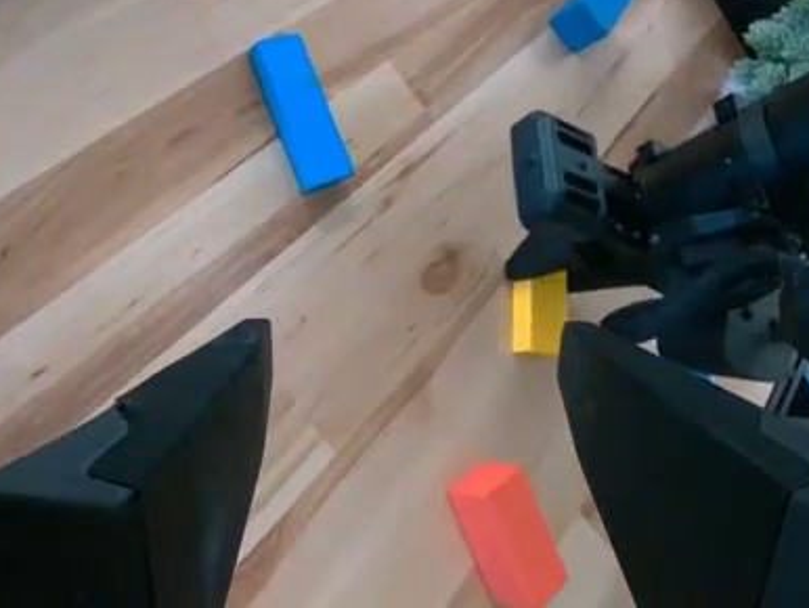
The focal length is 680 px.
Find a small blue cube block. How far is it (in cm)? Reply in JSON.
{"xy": [583, 22], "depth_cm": 44.3}
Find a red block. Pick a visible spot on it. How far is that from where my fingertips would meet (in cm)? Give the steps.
Where the fingertips would meet: pixel (430, 356), depth ≈ 11.0 cm
Red block: pixel (499, 516), depth ≈ 31.7 cm
Ahead = object depth − fingertip depth = 31.7 − 11.0 = 20.7 cm
Right of the fingertips ≈ 5.2 cm
Down from the fingertips ≈ 11.2 cm
Straight-line distance = √(ahead² + right² + down²) = √(20.7² + 5.2² + 11.2²) = 24.1 cm
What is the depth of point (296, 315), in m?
0.318
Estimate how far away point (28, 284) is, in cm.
26.3
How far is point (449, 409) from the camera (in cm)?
35.0
